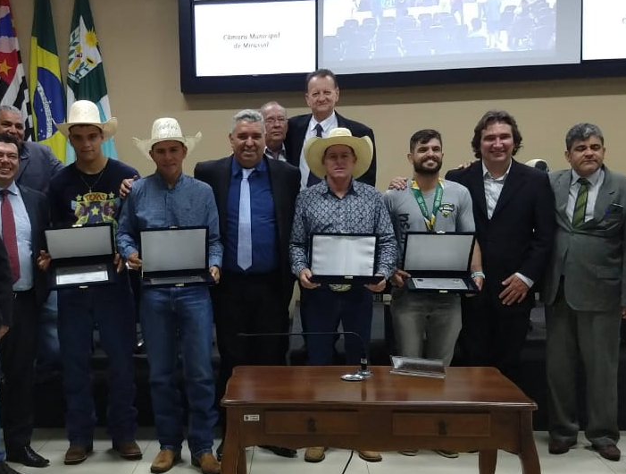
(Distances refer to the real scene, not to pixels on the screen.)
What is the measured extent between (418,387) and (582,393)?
249cm

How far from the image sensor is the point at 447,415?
223 centimetres

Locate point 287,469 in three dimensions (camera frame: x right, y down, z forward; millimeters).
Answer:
(-129, 1204, 3749)

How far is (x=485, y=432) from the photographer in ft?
7.33

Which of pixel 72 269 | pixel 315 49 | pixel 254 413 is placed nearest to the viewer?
pixel 254 413

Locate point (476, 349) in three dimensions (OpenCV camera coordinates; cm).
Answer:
(90, 62, 413)

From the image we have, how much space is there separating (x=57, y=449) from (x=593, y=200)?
10.7 ft

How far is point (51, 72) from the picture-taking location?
657 centimetres

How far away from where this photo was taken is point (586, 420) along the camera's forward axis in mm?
4385

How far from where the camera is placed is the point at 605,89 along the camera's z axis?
6.64m

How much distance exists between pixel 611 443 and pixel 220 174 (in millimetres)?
2569

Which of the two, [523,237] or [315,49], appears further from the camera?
[315,49]

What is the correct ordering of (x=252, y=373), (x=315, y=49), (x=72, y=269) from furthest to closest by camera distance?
(x=315, y=49) > (x=72, y=269) > (x=252, y=373)

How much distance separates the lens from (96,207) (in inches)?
153

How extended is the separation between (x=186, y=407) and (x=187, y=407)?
14cm

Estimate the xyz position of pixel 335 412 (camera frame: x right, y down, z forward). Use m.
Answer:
(0.07, 0.54, 2.24)

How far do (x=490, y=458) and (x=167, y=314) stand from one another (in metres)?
1.76

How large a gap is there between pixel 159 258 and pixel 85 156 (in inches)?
28.7

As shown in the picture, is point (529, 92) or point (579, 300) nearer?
point (579, 300)

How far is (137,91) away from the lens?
670 cm

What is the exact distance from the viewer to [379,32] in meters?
6.45

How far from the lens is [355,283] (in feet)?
12.2

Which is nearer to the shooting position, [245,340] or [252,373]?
[252,373]
